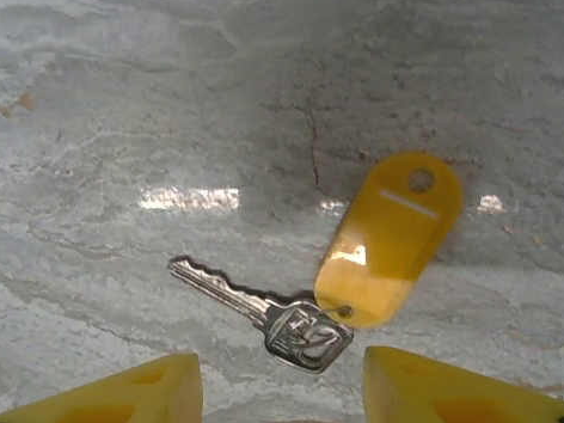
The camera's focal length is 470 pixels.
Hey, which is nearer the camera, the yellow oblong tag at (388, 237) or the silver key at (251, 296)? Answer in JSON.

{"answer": "yellow oblong tag"}

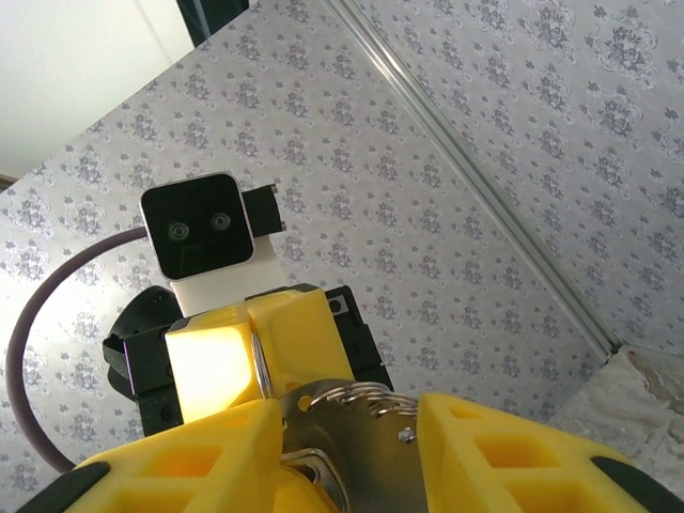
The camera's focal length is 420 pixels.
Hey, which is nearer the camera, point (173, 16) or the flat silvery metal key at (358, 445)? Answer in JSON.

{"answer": "flat silvery metal key at (358, 445)"}

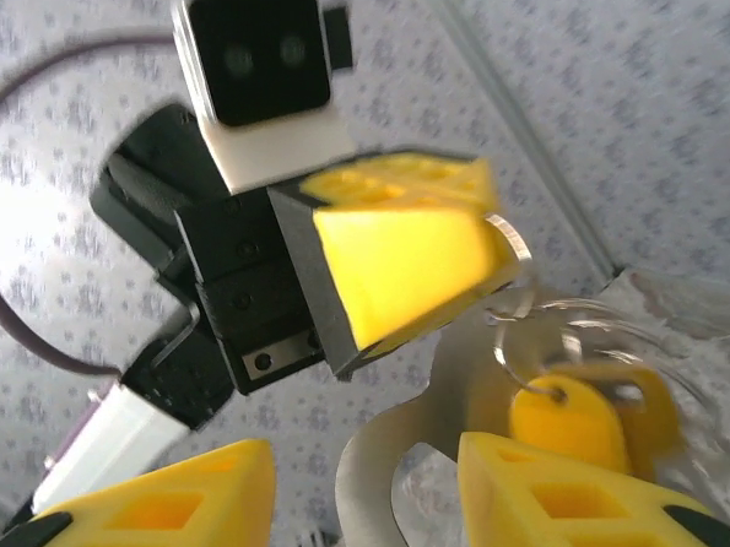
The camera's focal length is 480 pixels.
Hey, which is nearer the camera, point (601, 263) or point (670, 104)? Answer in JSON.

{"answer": "point (670, 104)"}

